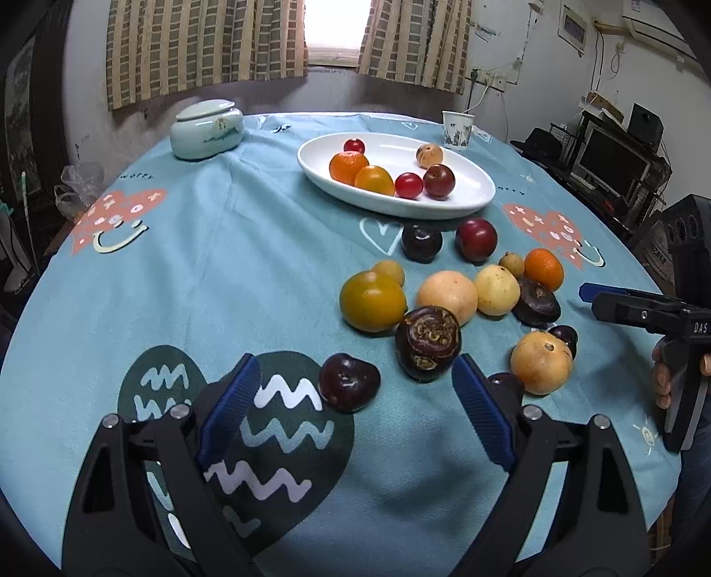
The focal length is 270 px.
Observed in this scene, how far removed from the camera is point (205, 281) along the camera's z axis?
0.601 feet

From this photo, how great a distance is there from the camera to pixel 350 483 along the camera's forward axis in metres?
0.104

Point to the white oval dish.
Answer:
[471,195]

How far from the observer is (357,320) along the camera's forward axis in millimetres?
159

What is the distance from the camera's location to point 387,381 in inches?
5.87

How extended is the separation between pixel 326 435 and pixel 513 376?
0.362ft

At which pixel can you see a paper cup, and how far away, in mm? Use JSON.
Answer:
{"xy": [458, 130], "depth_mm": 476}

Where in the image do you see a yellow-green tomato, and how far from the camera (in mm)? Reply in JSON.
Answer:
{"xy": [372, 302], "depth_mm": 154}

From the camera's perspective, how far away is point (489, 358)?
165mm

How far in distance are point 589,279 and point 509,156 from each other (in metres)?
0.415

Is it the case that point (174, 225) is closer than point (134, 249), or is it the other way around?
point (134, 249)

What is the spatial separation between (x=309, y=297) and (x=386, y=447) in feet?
0.363

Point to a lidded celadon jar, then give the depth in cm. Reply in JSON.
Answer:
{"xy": [208, 129], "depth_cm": 33.1}

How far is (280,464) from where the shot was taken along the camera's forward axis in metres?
0.105

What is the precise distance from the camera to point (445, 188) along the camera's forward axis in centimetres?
28.6

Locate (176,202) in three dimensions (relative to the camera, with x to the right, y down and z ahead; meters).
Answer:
(-0.207, -0.092, 0.257)

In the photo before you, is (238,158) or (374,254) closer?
(374,254)

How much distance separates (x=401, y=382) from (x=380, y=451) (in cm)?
4.4

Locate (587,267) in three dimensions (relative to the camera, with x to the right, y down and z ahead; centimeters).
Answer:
(30.7, -1.8, 26.4)

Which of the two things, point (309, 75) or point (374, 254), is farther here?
point (309, 75)

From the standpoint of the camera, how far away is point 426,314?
0.153 metres

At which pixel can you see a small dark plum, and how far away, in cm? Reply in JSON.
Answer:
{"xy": [349, 383], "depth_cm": 12.8}
